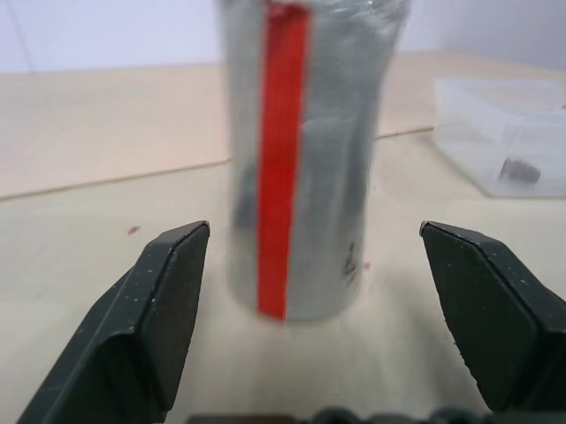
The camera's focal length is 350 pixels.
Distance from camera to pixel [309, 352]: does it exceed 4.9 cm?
yes

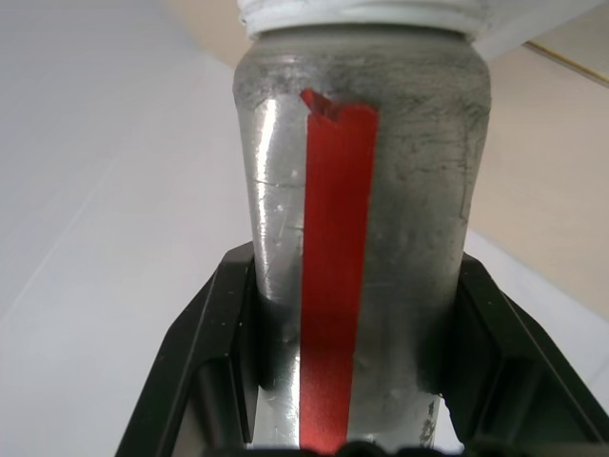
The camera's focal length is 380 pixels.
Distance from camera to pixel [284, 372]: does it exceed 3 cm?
yes

